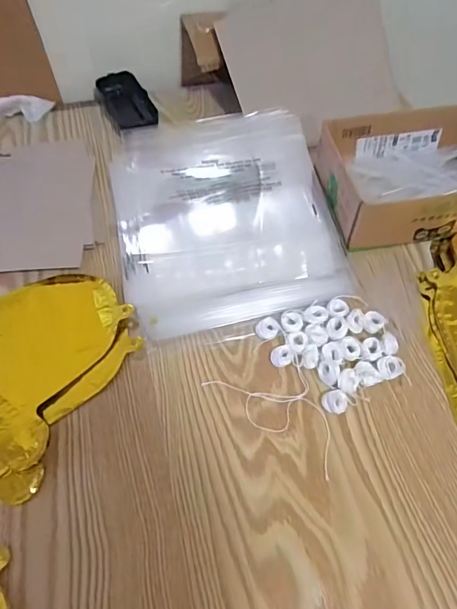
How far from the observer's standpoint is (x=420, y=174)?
478 millimetres

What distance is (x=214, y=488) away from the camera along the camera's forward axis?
340 mm

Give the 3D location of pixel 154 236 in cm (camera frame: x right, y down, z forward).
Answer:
(-7.6, -7.1, 45.4)

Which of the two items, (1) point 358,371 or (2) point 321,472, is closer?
(2) point 321,472

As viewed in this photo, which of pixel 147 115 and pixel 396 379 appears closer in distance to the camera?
pixel 396 379

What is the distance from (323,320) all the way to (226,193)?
0.600 feet

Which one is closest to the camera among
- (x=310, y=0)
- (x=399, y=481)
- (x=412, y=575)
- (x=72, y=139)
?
(x=412, y=575)

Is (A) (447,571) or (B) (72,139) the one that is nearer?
(A) (447,571)

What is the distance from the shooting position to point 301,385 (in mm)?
382

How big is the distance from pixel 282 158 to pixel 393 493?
362mm

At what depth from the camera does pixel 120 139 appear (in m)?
0.55

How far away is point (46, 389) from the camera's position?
376 mm

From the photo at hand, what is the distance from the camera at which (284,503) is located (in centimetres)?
33.5

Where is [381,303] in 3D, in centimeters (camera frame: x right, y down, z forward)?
(14.7, -0.1, 42.3)

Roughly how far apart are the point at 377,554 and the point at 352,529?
0.02 meters

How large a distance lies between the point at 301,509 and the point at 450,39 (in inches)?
60.93

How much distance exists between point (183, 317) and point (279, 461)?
6.06 inches

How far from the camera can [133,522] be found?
1.074 ft

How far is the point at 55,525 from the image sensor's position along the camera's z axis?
327 mm

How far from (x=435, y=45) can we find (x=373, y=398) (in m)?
1.48

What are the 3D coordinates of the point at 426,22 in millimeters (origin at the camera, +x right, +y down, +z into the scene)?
(592, -843, 1310)

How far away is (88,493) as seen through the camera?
0.34 metres

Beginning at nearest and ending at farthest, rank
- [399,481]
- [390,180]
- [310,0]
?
[399,481]
[390,180]
[310,0]
